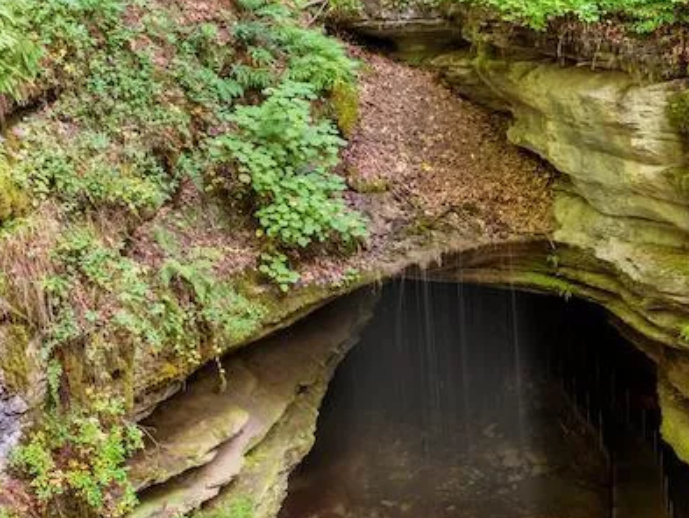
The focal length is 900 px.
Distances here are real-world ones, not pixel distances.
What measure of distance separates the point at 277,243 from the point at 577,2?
13.7ft

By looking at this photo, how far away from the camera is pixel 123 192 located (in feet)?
27.8

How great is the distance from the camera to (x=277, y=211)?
31.8 feet

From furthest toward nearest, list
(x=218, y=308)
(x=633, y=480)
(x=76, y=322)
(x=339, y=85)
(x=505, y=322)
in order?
(x=505, y=322) > (x=633, y=480) > (x=339, y=85) > (x=218, y=308) > (x=76, y=322)

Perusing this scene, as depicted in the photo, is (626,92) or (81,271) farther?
(626,92)

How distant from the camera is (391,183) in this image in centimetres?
1093

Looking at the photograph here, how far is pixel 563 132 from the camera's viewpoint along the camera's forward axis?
417 inches

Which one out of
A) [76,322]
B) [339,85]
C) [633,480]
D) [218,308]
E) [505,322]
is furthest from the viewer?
[505,322]

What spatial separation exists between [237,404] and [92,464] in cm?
239

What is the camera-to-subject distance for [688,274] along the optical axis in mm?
9691

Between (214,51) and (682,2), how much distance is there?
5053 mm

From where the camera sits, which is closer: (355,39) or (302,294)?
(302,294)

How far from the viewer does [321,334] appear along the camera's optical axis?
1106 cm

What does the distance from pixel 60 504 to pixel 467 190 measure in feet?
20.3

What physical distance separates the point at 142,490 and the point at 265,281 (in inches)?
97.2

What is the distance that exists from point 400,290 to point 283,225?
5.16 m

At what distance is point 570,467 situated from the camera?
14.2m

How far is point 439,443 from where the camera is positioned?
1466 cm

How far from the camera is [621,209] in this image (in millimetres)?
10274

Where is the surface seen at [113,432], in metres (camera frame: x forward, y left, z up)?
(7.73, 1.98, -1.50)

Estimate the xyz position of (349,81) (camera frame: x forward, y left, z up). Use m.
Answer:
(11.17, -0.08, 2.12)

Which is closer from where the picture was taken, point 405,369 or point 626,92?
point 626,92

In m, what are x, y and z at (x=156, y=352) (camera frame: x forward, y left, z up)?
(8.30, 1.71, -0.86)
